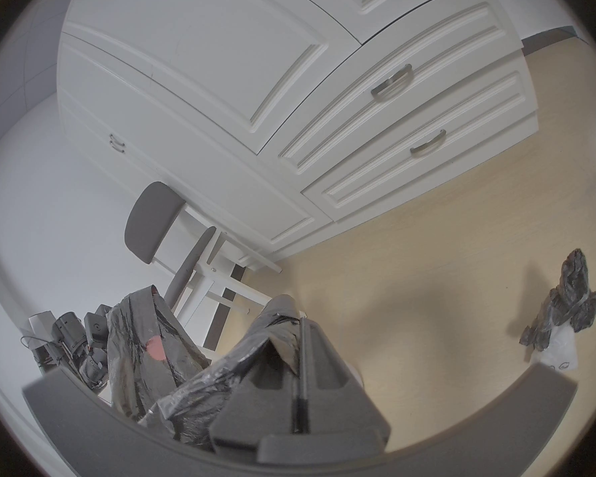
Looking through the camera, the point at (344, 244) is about 26 in away.
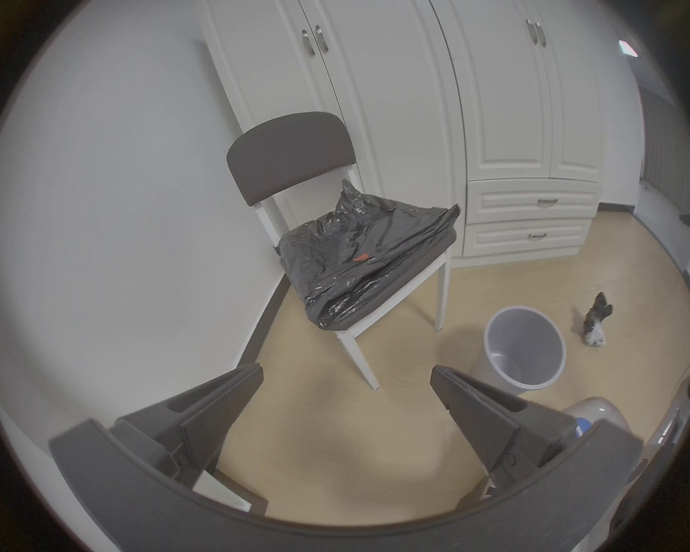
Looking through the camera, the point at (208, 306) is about 25 in away.
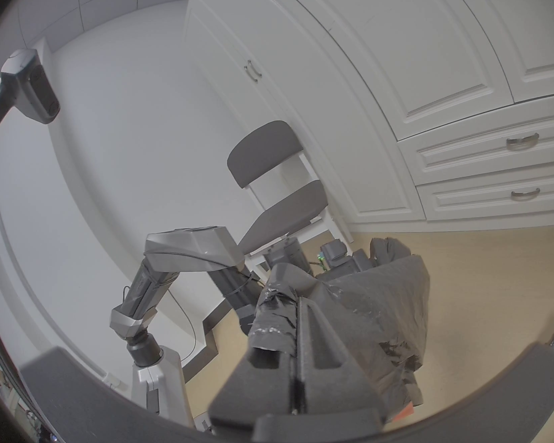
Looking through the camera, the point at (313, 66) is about 19 in away.
